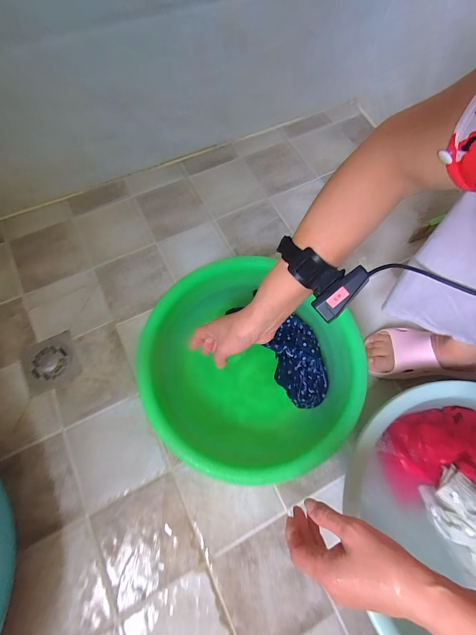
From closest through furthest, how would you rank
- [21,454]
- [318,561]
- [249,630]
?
1. [318,561]
2. [249,630]
3. [21,454]

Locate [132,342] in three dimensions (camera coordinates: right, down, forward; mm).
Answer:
(-215, 50, 587)

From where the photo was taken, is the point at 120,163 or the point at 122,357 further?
the point at 120,163

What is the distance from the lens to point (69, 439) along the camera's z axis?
1.695ft

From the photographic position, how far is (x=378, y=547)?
253 mm

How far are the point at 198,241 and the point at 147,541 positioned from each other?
0.588 metres

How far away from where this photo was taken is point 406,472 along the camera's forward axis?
0.482m

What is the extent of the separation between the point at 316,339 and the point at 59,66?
66.1cm

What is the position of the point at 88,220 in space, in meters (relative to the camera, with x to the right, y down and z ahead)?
(-0.340, -0.222, 0.654)

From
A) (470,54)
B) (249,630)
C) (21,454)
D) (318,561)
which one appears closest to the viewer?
(318,561)

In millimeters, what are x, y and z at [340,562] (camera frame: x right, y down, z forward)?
(93, 223, 261)

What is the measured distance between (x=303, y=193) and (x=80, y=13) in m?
0.515

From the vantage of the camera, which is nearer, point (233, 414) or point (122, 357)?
point (233, 414)

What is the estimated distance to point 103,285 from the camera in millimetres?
628

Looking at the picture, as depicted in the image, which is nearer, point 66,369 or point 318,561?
point 318,561

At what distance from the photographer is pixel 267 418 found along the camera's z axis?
0.514 m

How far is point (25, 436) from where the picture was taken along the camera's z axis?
1.704 ft

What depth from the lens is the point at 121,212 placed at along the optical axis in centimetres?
67.4

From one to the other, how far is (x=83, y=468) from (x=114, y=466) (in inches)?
1.99

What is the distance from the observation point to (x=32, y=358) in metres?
0.573

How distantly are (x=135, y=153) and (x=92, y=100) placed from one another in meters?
0.132

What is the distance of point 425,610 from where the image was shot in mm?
226

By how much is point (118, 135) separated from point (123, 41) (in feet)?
0.555
